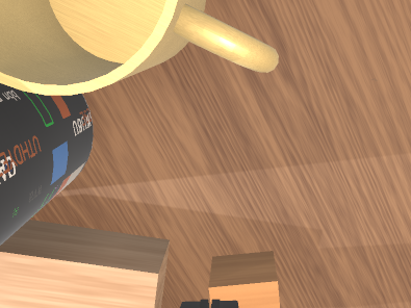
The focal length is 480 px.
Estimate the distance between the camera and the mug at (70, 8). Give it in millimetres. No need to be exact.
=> 236
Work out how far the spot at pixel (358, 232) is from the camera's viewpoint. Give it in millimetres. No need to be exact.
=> 257
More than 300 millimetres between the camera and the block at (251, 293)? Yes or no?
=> no
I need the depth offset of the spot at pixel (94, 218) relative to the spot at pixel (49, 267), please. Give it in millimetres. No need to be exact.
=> 35
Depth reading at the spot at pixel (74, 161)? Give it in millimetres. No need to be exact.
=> 225
